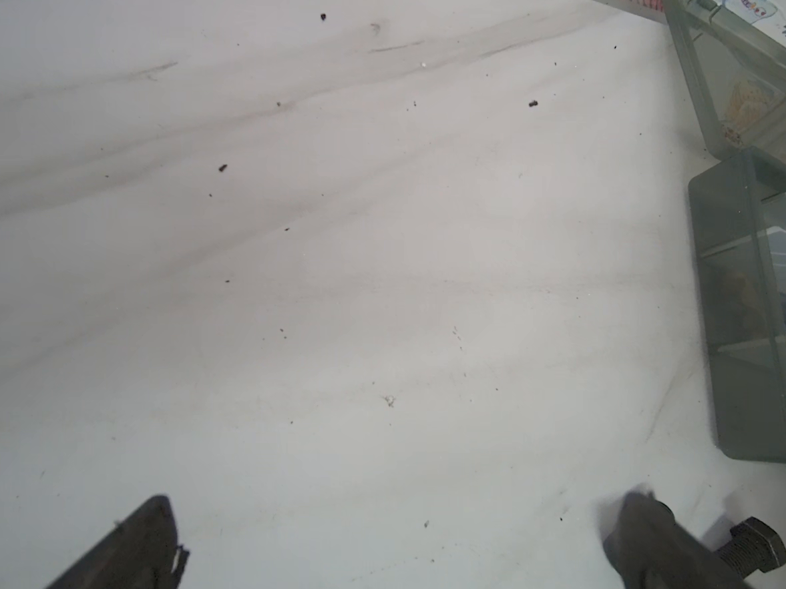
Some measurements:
In a 1x2 grid whose cells are indexed by decreasing x, which cell contains the black hex-head screw at (x=754, y=551), column 0 or column 1? -> Column 0
If the image centre were the origin and the x-axis pointed left, would the black hex-head screw at (x=754, y=551)'s x value be negative or positive? -> Negative
